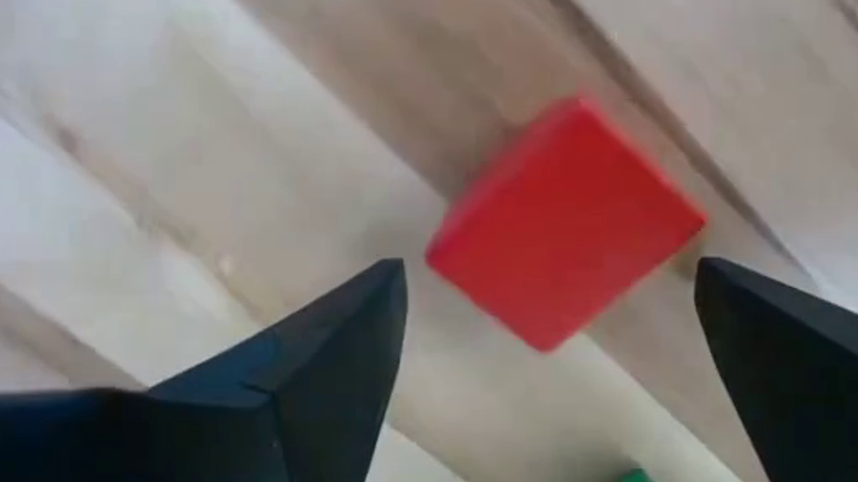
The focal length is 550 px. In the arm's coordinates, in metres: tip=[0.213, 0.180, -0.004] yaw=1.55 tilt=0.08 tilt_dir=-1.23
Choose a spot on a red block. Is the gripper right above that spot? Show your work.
Red block: at (572, 218)
Spot straight below the gripper: (560, 279)
Error right in the image ≈ 0.001 m
Error up in the image ≈ 0.019 m
Image right, in the arm's axes = (cos(yaw), sin(yaw)) = (cos(1.55), sin(1.55)) = (0.021, 1.000)
Image up, in the arm's axes = (-sin(yaw), cos(yaw)) = (-1.000, 0.021)
Move = error right × image right + error up × image up = 0.001 × (0.021, 1.000) + 0.019 × (-1.000, 0.021) = (-0.019, 0.001) m
Goal = tip + move = (0.213, 0.180) + (-0.019, 0.001) = (0.194, 0.181) m
Length of the move = √((-0.019)² + 0.001²) = 0.019 m
Lined up (within 0.02 m)? 0.019 < 0.02, so yes
